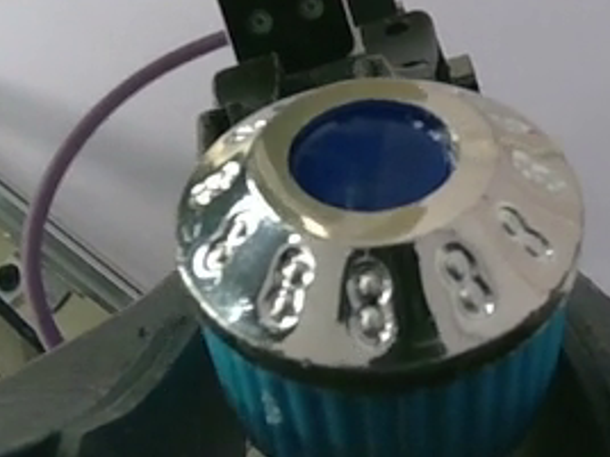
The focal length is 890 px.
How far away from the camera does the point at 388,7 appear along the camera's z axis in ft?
0.975

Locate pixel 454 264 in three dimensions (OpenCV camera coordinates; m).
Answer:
(0.014, 0.003, 0.086)

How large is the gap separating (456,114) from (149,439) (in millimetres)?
48

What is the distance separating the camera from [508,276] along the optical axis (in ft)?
0.282

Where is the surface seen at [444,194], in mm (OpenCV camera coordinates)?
(14, -4, 91)

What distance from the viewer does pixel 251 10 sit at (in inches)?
11.36

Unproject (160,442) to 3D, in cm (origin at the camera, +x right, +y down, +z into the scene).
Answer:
(-1.4, 2.0, 8.9)

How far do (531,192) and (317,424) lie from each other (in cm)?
3.3

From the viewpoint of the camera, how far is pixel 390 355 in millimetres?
83

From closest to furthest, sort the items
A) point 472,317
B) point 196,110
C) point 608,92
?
point 472,317
point 608,92
point 196,110

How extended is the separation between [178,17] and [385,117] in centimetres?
72.5

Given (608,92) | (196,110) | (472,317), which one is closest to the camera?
(472,317)

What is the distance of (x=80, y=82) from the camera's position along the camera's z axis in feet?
2.741

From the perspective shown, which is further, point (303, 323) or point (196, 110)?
point (196, 110)

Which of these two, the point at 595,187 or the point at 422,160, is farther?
the point at 595,187

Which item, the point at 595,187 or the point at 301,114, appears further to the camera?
the point at 595,187

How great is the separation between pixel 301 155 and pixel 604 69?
67.3 cm

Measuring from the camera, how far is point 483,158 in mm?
94

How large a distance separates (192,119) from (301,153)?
2.387 ft

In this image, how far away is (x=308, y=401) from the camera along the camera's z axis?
0.088 meters

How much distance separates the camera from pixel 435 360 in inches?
3.24

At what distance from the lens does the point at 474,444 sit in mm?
93
